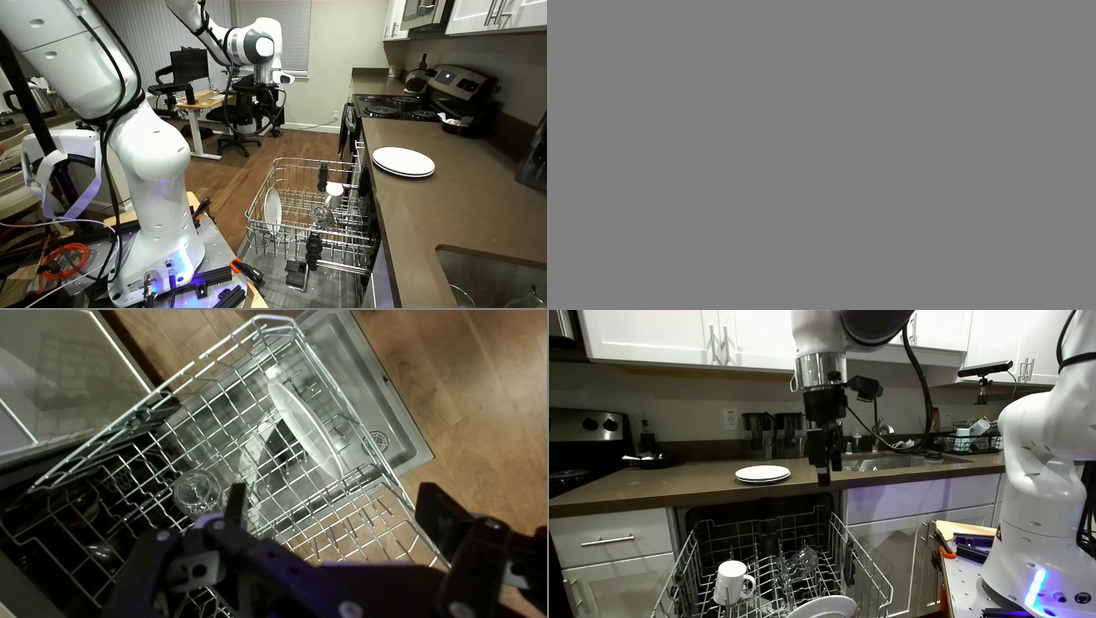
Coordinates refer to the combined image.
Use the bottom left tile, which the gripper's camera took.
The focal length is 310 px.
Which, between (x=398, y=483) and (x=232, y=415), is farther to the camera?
(x=232, y=415)

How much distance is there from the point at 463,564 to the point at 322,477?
1.763 ft

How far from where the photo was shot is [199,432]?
62.1 centimetres

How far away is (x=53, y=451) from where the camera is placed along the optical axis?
576mm

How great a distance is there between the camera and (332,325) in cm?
89.6

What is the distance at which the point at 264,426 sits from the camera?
632 millimetres

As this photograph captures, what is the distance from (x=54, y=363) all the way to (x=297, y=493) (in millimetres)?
590

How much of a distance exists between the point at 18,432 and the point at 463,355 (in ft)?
4.129

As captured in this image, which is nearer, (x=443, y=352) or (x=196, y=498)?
(x=196, y=498)

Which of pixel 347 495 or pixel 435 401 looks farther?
pixel 435 401

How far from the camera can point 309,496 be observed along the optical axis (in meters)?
0.635

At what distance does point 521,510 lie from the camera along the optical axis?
1.231 m

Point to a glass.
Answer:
(196,489)

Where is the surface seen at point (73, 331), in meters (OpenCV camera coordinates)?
(-0.536, -0.354, 0.833)

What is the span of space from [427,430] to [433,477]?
189 millimetres

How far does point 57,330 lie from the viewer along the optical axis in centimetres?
76.0

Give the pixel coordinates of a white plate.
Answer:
(305, 428)

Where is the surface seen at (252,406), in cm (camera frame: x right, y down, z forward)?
(-4.4, -11.1, 59.9)

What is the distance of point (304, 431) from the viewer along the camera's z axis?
0.578 metres
